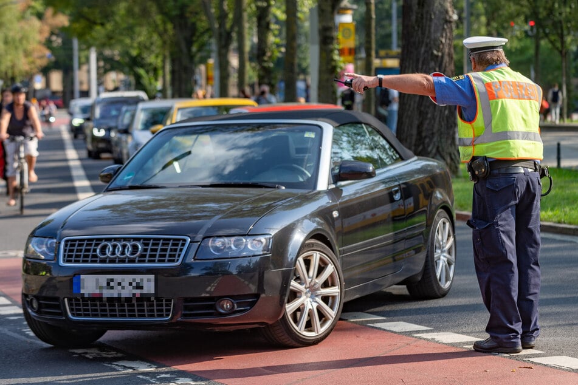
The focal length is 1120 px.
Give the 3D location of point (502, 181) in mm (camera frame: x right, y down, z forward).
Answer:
(1202, -63, 6301)

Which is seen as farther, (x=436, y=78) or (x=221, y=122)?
(x=221, y=122)

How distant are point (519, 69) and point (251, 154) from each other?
2601 inches

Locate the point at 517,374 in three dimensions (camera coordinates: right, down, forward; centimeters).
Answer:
(120, 95, 586)

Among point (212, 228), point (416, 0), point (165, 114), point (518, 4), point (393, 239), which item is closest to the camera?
point (212, 228)

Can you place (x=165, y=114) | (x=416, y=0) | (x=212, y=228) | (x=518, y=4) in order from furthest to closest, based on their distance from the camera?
1. (x=518, y=4)
2. (x=165, y=114)
3. (x=416, y=0)
4. (x=212, y=228)

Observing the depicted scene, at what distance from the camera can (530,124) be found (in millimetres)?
6391

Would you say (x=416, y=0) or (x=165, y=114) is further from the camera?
(x=165, y=114)

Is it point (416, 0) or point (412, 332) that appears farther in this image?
point (416, 0)

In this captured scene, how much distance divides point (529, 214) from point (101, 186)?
1571 centimetres

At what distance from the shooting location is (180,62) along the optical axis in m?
50.8

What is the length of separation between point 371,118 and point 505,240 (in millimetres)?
2306

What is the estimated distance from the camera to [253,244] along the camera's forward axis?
20.3ft

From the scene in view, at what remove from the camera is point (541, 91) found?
6.46 metres

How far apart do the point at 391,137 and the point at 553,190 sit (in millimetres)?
8612

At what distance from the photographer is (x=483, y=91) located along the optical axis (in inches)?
247

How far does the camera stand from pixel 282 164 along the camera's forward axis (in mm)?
7344

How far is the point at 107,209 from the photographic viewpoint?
6.73 meters

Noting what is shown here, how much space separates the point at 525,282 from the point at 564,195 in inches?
371

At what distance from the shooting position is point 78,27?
54.0m

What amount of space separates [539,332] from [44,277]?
2943mm

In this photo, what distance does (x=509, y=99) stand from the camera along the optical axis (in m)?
6.30

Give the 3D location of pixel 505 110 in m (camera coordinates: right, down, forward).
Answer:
(1.22, -0.46, 6.30)
